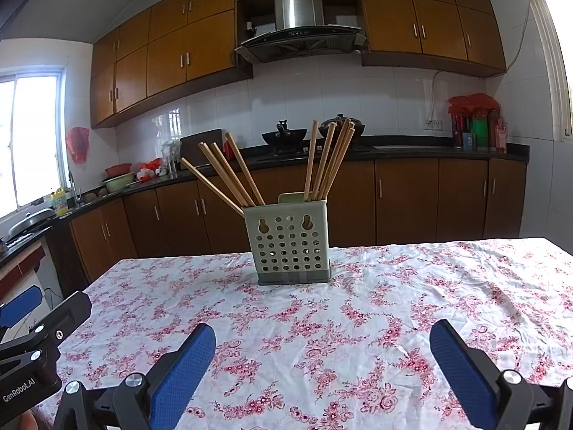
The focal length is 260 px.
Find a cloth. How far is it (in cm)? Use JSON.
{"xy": [324, 405], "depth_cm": 21.9}
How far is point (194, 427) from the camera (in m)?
0.188
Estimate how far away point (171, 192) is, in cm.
153.2
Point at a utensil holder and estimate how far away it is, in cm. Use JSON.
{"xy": [287, 233], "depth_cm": 39.9}
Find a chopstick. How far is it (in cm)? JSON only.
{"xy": [313, 135], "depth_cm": 29.6}
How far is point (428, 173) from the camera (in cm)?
143.7
